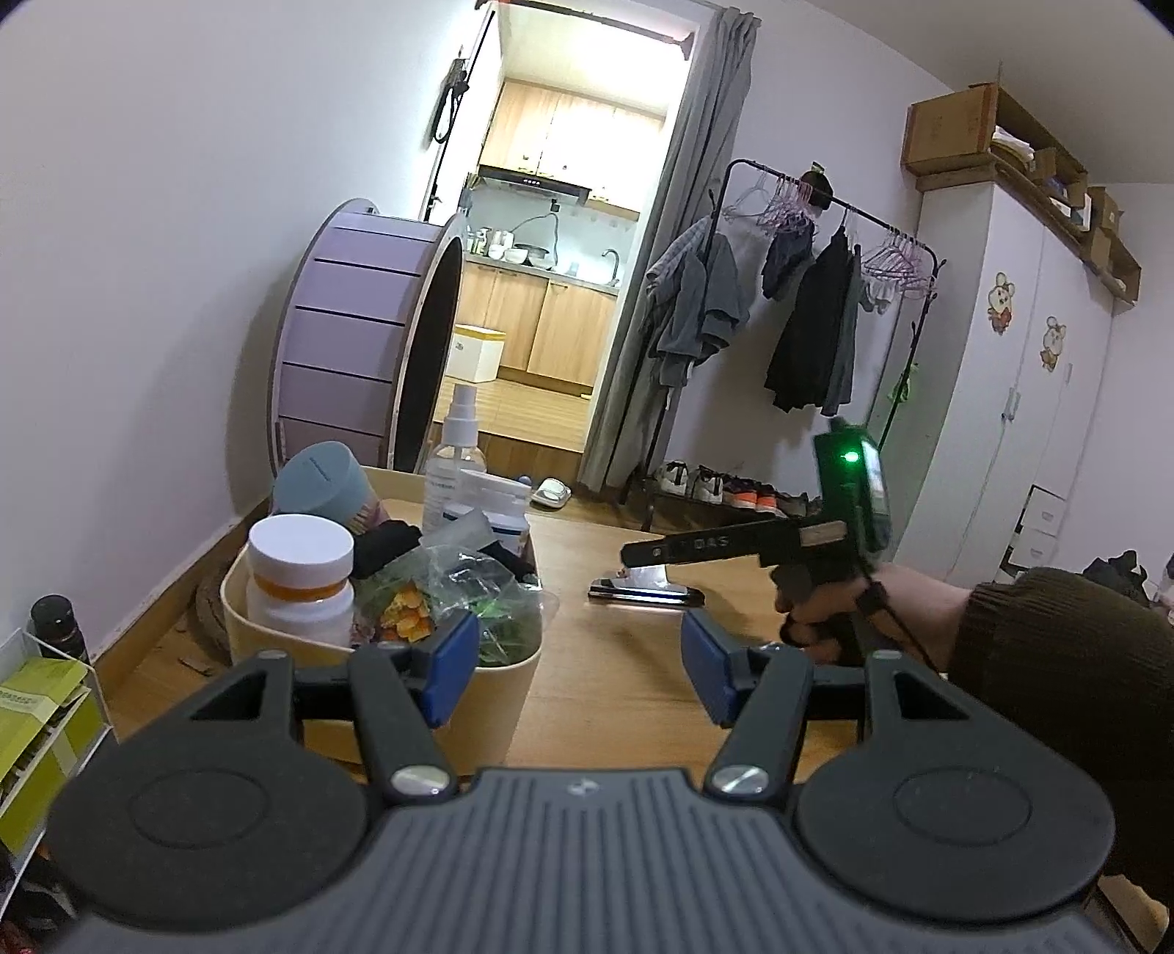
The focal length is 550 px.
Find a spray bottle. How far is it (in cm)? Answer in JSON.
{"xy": [458, 452], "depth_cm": 30.7}
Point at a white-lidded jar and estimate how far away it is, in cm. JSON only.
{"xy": [299, 558], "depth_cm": 17.9}
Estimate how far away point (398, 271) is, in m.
0.996
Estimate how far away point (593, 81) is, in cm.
297.5
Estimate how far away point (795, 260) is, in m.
1.726
